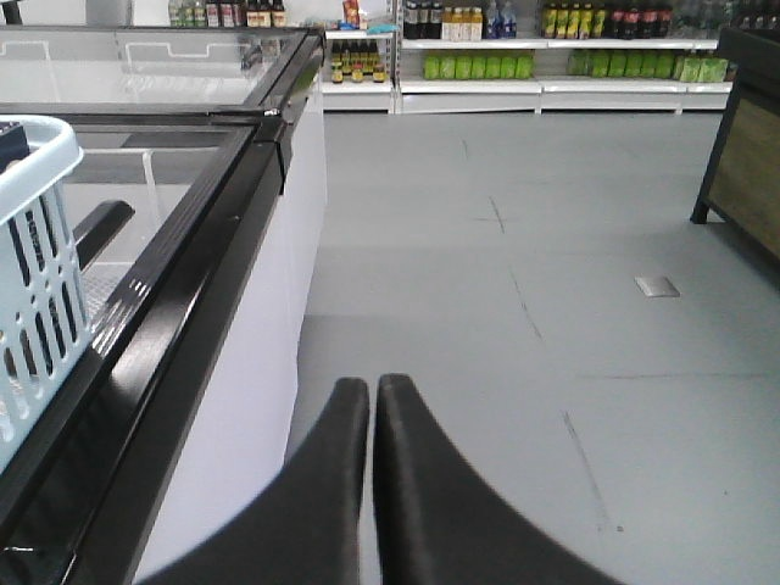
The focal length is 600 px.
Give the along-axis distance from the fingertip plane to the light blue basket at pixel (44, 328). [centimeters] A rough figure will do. Around 22 centimeters
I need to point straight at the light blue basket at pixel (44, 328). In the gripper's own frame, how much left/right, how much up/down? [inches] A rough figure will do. Left: 7 inches, down: 4 inches
